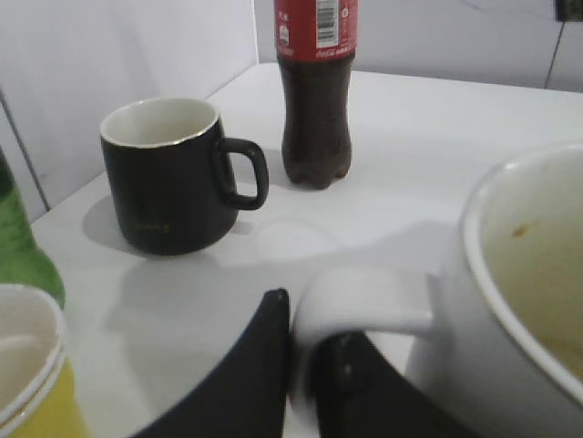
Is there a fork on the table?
No, there isn't one in view.
how far away is the dark grey mug at x=168, y=174 from pixel x=305, y=220
(Unit: meters)
Around 0.116 m.
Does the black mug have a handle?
Yes, it does.
From where this photo was taken, how far away is pixel x=395, y=404? (Unit: meters)
0.069 m or so.
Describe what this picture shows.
A close-up view of a white table with a black mug, a cola bottle with a red label, part of a green bottle, a yellow and white cup at the lower left, and a large white mug close to the camera by the dark gripper.
Compute the depth difference, pixel x=364, y=74 minus the dark grey mug at x=168, y=174. (Unit: meters)
Approximately 0.331 m.
